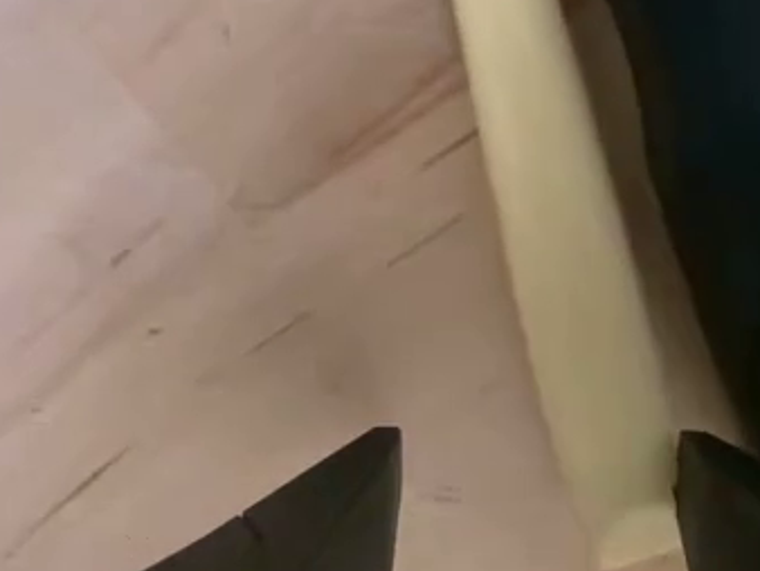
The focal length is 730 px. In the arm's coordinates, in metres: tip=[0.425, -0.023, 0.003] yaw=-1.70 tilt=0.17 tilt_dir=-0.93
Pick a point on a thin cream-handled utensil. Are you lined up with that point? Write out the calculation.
Thin cream-handled utensil: at (554, 264)
Spot straight below the gripper: (547, 449)
Offset right in the image ~ -0.001 m
Offset up in the image ~ 0.029 m
Image right, in the arm's axes = (cos(yaw), sin(yaw)) = (cos(-1.70), sin(-1.70)) = (-0.129, -0.992)
Image up, in the arm's axes = (-sin(yaw), cos(yaw)) = (0.992, -0.129)
Move = offset right * image right + offset up * image up = -0.001 * (-0.129, -0.992) + 0.029 * (0.992, -0.129) = (0.029, -0.003) m
Target = tip + move = (0.425, -0.023) + (0.029, -0.003) = (0.454, -0.026) m
Length of the move = sqrt(0.029**2 + (-0.003)**2) = 0.029 m
Lined up (within 0.02 m)? 0.029 >= 0.02, so no
